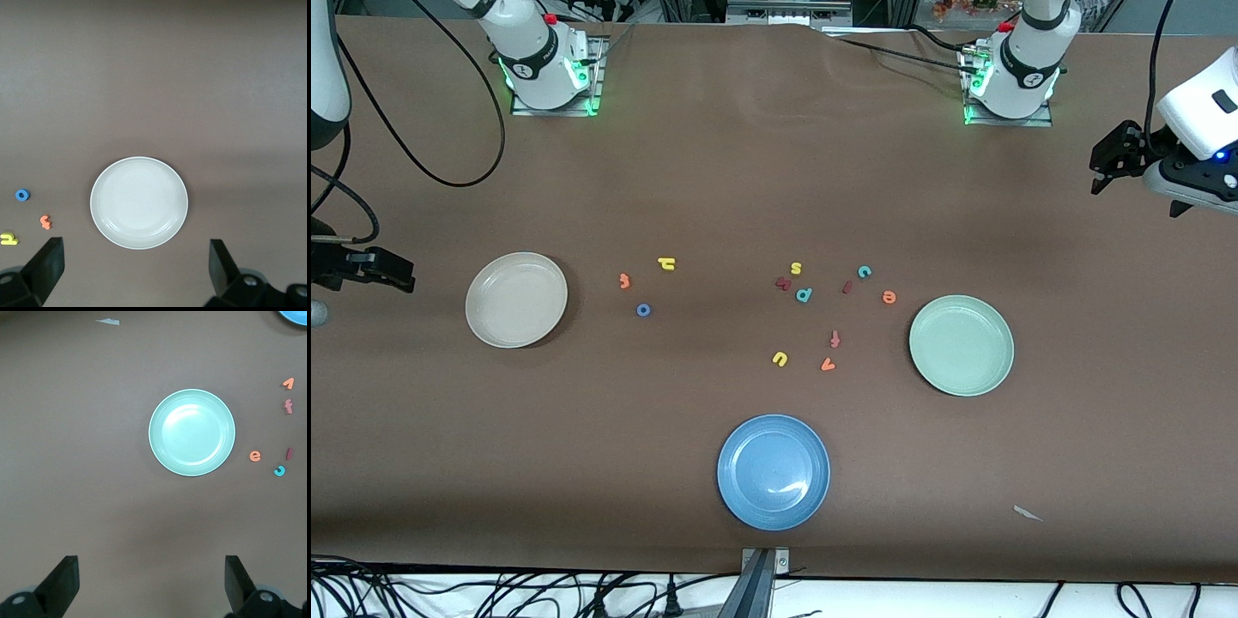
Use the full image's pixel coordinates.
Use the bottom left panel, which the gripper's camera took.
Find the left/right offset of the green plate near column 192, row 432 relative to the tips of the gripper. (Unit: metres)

right 0.066 m

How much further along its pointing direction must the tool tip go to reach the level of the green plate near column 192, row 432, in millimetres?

431 mm

